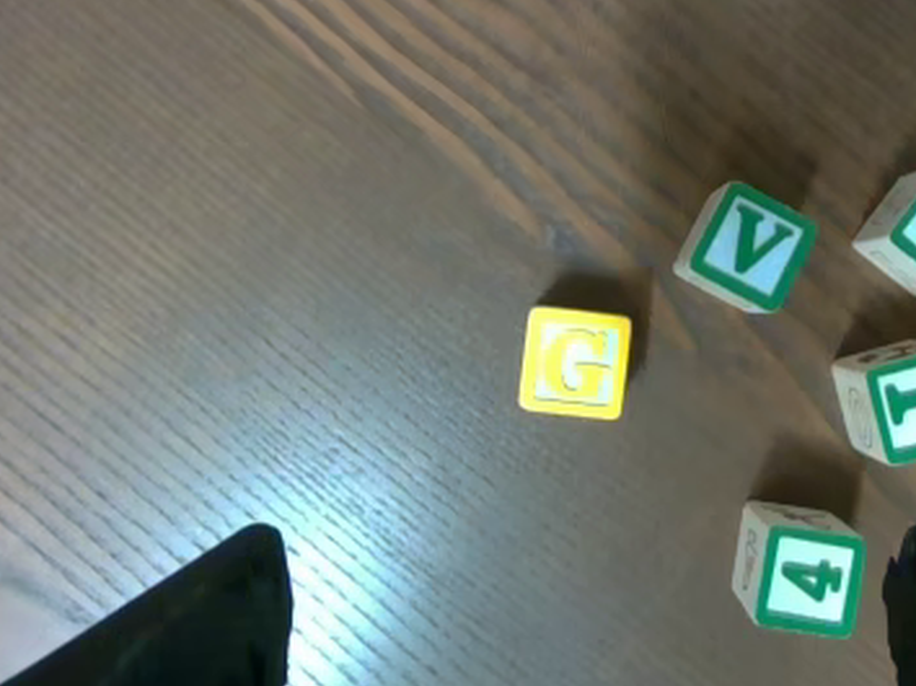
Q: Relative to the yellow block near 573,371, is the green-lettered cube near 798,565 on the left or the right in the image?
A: right
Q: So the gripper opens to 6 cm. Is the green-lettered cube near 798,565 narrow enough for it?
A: yes
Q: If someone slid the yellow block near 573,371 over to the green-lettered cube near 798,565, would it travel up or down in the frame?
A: down
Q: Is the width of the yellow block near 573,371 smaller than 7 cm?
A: yes
